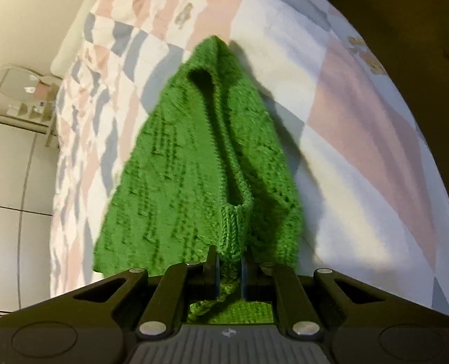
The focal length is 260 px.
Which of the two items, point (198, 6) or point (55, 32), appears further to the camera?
point (55, 32)

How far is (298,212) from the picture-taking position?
0.143 meters

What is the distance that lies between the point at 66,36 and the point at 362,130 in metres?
1.884

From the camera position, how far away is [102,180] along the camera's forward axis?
1.925ft

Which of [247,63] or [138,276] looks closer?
[138,276]

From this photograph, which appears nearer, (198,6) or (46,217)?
(198,6)

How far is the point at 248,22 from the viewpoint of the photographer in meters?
0.255

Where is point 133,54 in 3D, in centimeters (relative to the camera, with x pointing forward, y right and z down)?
(59.0, -23.9, -33.6)

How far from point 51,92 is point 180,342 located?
2.325m

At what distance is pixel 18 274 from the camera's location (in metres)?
1.507

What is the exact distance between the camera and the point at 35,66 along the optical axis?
4.849 feet

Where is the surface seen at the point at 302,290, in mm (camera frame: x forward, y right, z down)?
(74, 25, 34)

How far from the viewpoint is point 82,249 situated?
0.623 m

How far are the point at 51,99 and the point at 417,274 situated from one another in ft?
7.857

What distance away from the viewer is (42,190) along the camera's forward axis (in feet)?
6.321

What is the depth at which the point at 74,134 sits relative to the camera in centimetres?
109.0

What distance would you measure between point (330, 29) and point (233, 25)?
116 millimetres

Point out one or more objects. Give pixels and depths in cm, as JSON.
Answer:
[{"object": "bed cover", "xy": [336, 105], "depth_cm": 16.7}]
